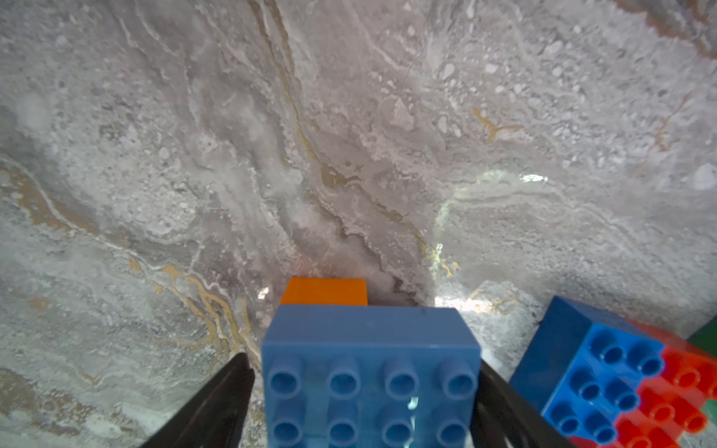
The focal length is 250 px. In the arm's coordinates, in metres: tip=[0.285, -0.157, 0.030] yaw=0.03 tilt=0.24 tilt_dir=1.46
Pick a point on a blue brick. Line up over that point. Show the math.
Blue brick: at (370, 350)
Going straight down, the gripper lands at: (356, 362)
Offset right in the picture ≈ 0.005 m
Offset up in the picture ≈ 0.018 m
Picture right, in the arm's axes = (cos(yaw), sin(yaw)) = (cos(0.03), sin(0.03)) = (1.000, 0.030)
Picture up, in the arm's axes = (-sin(yaw), cos(yaw)) = (-0.030, 1.000)
Move = offset right × picture right + offset up × picture up = 0.005 × (1.000, 0.030) + 0.018 × (-0.030, 1.000) = (0.004, 0.018) m
Target = tip + move = (0.285, -0.157) + (0.004, 0.018) = (0.289, -0.139) m
Length of the move = √(0.004² + 0.018²) = 0.018 m
Already lined up (within 0.02 m)? 0.018 < 0.02, so yes
